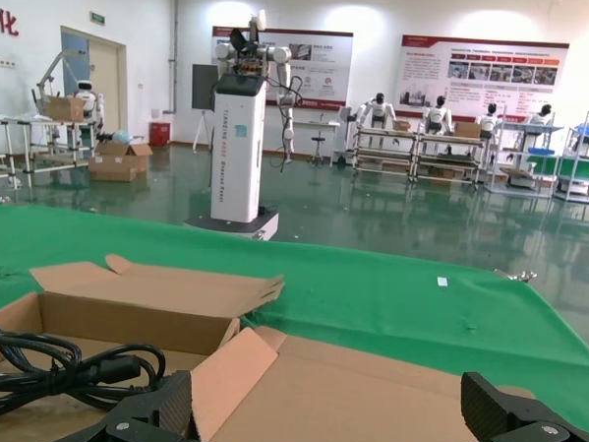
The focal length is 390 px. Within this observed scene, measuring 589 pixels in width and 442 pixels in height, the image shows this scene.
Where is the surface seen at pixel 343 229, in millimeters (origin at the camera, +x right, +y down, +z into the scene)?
(453, 81, 3564)

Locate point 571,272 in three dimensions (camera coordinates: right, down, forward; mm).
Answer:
(2149, 396, 2940)

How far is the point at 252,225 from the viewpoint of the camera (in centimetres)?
260.2

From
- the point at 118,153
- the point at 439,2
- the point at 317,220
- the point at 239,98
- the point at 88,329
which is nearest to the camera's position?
the point at 88,329

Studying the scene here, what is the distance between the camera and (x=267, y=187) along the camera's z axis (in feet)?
15.978

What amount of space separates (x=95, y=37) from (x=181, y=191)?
9.903 ft

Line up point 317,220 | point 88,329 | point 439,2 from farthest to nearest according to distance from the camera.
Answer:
point 439,2, point 317,220, point 88,329

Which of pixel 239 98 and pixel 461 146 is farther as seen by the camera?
pixel 461 146

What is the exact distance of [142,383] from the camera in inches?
15.13

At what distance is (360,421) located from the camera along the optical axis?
355 mm

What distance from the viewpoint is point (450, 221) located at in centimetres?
402.7

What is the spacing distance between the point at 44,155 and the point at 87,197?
1478mm

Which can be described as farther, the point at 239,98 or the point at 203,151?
the point at 203,151

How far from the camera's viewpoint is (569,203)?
5.175 meters

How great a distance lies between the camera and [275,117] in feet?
20.651

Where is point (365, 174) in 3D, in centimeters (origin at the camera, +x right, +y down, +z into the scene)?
(110.7, -72.4, 603.2)

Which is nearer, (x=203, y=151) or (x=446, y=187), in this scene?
(x=446, y=187)

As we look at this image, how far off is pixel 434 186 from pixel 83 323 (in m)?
5.711

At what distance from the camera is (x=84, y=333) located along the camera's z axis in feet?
1.516

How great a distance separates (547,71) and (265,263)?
22.393ft

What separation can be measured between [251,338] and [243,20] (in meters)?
7.049

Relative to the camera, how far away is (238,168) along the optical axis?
2.513 meters

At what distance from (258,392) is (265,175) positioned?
5151 mm
